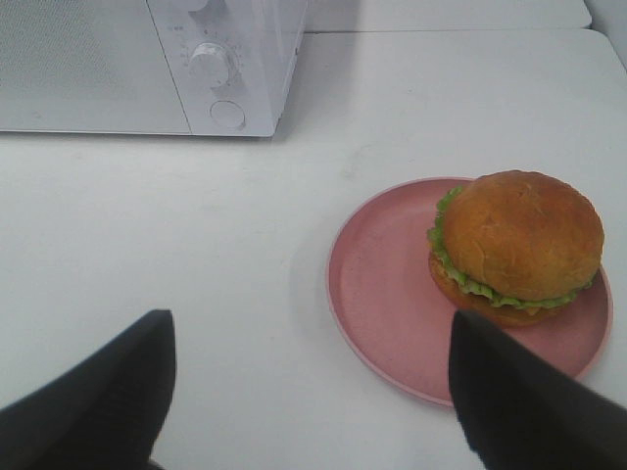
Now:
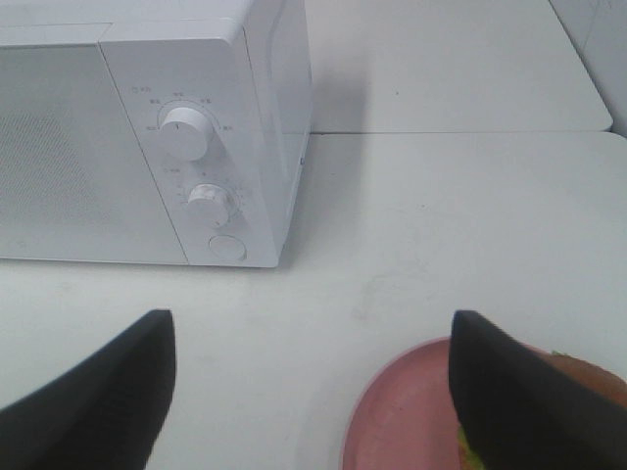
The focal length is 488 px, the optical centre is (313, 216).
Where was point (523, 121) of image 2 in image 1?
[507, 20]
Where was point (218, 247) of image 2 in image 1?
[219, 114]
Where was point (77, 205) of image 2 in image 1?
[90, 69]
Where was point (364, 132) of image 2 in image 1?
[357, 31]
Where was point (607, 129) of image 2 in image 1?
[587, 26]
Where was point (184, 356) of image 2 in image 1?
[190, 207]
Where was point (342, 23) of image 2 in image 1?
out of view
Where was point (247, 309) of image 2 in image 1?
[246, 172]
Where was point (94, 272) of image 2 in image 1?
[105, 145]
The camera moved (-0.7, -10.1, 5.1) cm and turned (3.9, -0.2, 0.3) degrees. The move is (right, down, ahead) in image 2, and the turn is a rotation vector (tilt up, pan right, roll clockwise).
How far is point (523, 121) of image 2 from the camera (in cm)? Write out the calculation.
Match in image 1: (507, 20)
Lens distortion: small
Corrected for the turn = (507, 20) rotated by (-3.9, 0.2, -0.3) degrees = (503, 56)
Shift in y = 56 - 121 = -65 px
Pixels from centre = 56 - 216 = -160 px
Depth = (focal length × move down - pixels from centre × move ahead) / shift = (488 × (-10.1) - (-160) × 5.1) / (-65) = (-4928.8 - (-816)) / (-65) = -4112.8 / (-65) = 63.3 cm
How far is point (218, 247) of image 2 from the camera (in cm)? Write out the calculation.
Match in image 1: (219, 114)
Lens distortion: small
Corrected for the turn = (219, 114) rotated by (-3.9, 0.2, -0.3) degrees = (221, 149)
Shift in y = 149 - 247 = -98 px
Pixels from centre = 149 - 216 = -67 px
Depth = (focal length × move down - pixels from centre × move ahead) / shift = (488 × (-10.1) - (-67) × 5.1) / (-98) = (-4928.8 - (-341.7)) / (-98) = -4587.1 / (-98) = 46.8 cm
